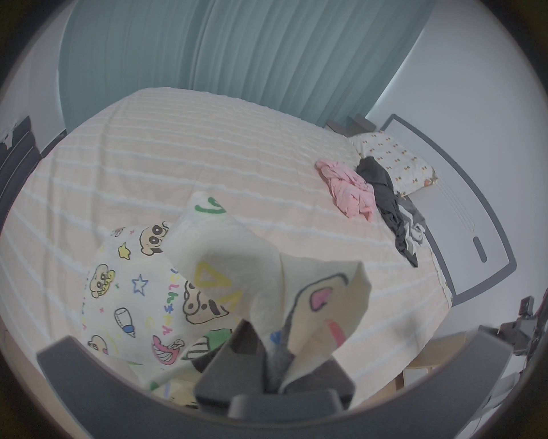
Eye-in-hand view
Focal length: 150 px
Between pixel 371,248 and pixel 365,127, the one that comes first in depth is pixel 371,248.
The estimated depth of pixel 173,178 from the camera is twenty-nine centimetres.
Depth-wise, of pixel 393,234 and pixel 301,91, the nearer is pixel 393,234.
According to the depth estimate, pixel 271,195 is thirty-six centimetres from the camera.
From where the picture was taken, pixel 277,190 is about thirty-eight centimetres away.
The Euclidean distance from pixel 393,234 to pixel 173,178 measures seventy-five centimetres.
